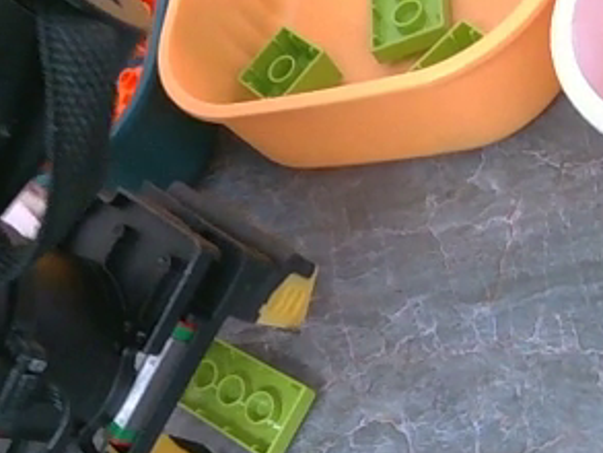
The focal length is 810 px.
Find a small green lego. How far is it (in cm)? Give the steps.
Location: (241, 396)
Endpoints: (228, 435), (267, 365)
Size in pixels = √((267 − 228)² + (435 − 365)²) = 80 px
Actual size ≈ 3.2 cm
Distance = focal length × actual size / size in pixels = 810 × 3.2 / 80 = 32.4 cm
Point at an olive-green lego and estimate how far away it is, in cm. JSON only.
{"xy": [291, 66], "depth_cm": 34.9}
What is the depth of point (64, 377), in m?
0.211
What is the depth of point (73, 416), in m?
0.219
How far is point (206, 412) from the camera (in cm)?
32.5
